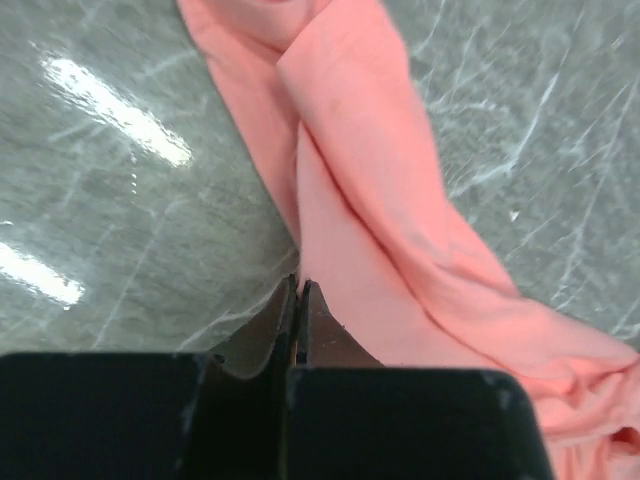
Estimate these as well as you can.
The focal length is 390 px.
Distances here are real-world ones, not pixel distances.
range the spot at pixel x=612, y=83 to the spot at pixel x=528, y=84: 110 mm
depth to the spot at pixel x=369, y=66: 205 mm
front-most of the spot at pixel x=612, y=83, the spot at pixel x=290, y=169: The spot at pixel x=290, y=169
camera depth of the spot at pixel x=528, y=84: 319 mm
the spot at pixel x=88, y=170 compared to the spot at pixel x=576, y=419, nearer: The spot at pixel x=88, y=170
